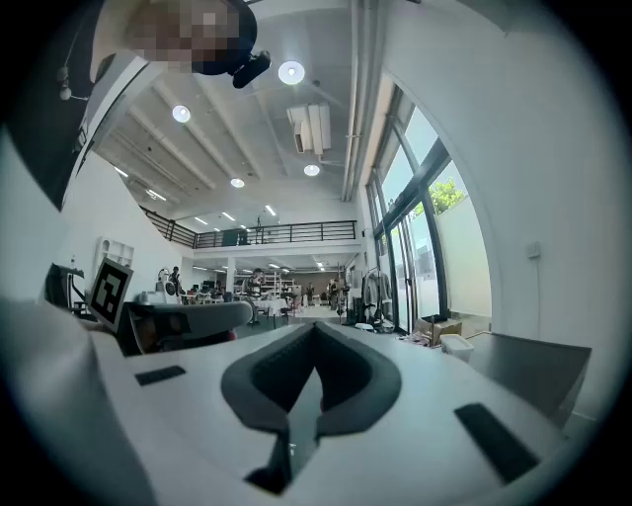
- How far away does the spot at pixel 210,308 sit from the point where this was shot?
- 0.4 ft
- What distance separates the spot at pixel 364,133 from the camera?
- 10.3 ft
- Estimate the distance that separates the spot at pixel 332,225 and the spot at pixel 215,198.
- 18.7 ft
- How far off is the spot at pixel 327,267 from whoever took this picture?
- 20.8 ft
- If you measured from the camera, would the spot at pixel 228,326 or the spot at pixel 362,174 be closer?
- the spot at pixel 228,326
